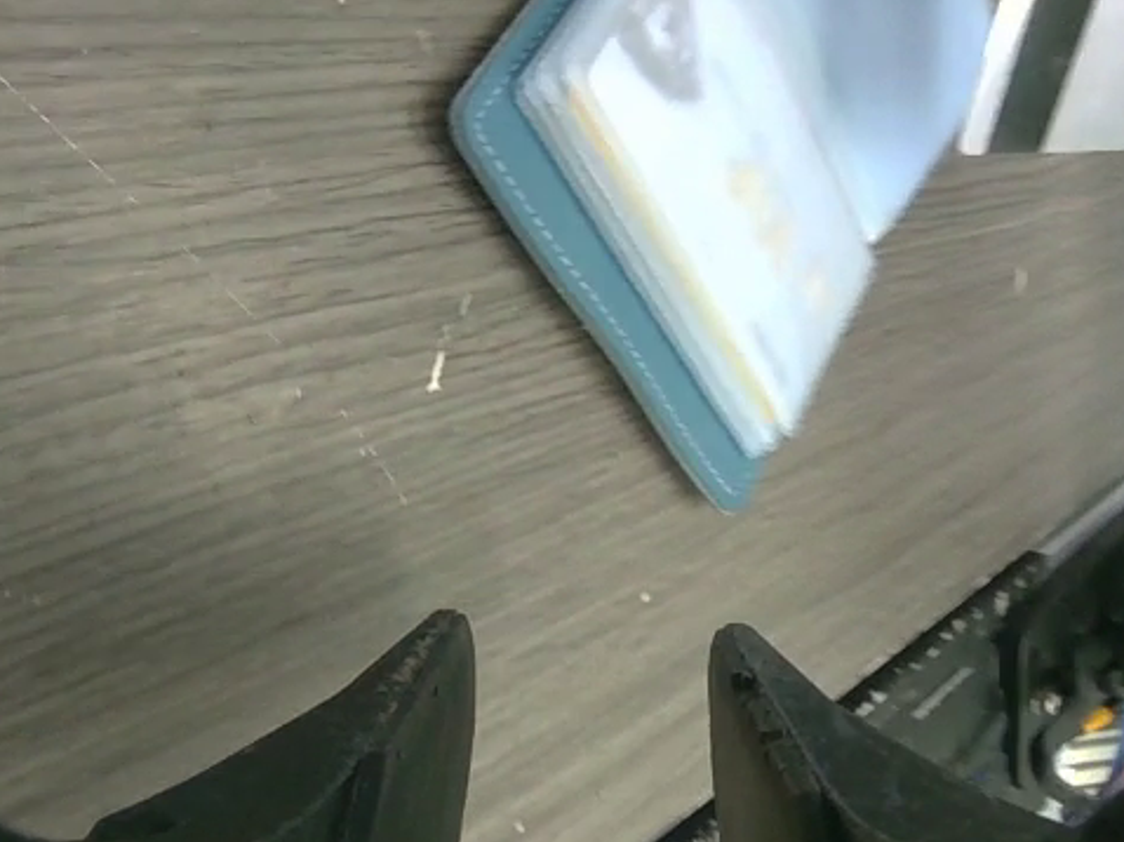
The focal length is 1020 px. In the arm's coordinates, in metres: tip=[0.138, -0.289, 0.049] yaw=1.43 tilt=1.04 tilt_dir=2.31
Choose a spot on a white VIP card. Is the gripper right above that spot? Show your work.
White VIP card: at (664, 104)
Where the gripper would land: (430, 607)
Gap right in the picture ≈ 0.038 m
Gap up in the picture ≈ 0.086 m
Picture right, in the arm's axes = (cos(yaw), sin(yaw)) = (cos(1.43), sin(1.43)) = (0.140, 0.990)
Picture up, in the arm's axes = (-sin(yaw), cos(yaw)) = (-0.990, 0.140)
Move = gap right × picture right + gap up × picture up = 0.038 × (0.140, 0.990) + 0.086 × (-0.990, 0.140) = (-0.080, 0.050) m
New position = tip + move = (0.138, -0.289) + (-0.080, 0.050) = (0.058, -0.239) m
Length of the move = √((-0.080)² + 0.050²) = 0.094 m
Lined up (within 0.02 m)? 0.094 ≥ 0.02, so no
